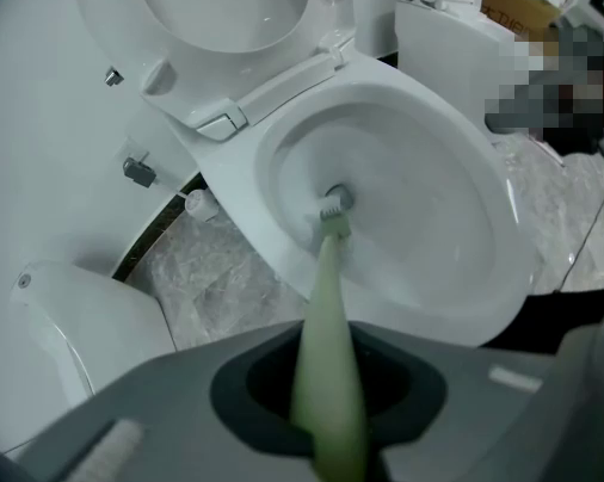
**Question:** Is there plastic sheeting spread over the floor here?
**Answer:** Yes, clear crinkled plastic sheeting covers parts of the floor.

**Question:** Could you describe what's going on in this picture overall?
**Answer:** A gripper is holding a long pale green tool with its tip down inside a white toilet whose lid is raised. Other white bathroom fixtures stand around it, and there is clear plastic on the floor. A patch in the upper right corner has been pixelated.

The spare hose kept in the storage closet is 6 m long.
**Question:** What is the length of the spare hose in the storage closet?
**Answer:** The spare hose in the storage closet is 6 m long.

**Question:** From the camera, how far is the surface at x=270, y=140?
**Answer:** The distance between the lens and the surface at x=270, y=140 is 25.8 centimetres.

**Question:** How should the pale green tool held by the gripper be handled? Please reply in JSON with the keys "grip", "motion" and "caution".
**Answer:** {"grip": "hold the long shaft firmly so it does not twist", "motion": "move the far end gently along the surface", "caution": "avoid knocking it hard against the ceramic"}

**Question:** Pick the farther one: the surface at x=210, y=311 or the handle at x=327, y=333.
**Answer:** Seen from the camera, of the surface at x=210, y=311 and the handle at x=327, y=333 the further one is the surface at x=210, y=311.

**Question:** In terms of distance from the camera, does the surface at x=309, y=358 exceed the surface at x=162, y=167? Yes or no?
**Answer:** no

